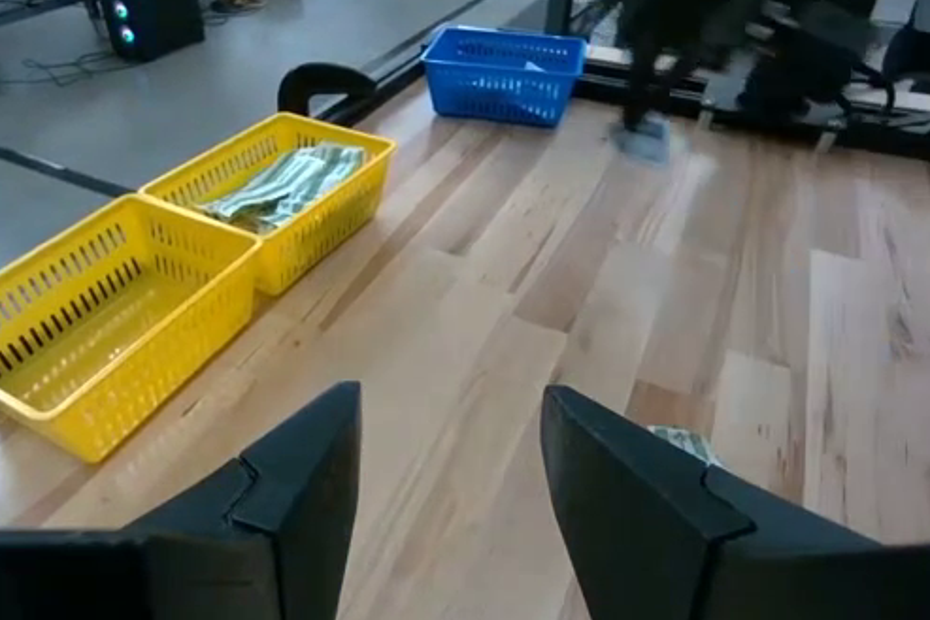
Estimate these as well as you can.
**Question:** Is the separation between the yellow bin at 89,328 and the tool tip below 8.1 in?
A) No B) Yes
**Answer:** A

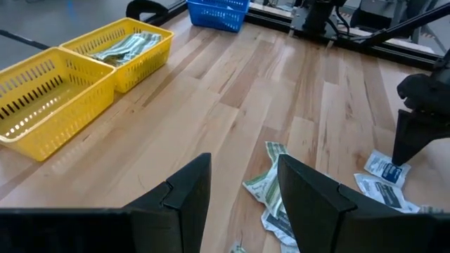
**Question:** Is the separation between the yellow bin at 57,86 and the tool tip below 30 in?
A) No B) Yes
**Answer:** B

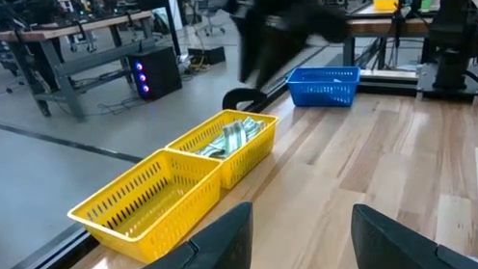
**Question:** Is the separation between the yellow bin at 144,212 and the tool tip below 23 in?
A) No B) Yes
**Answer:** B

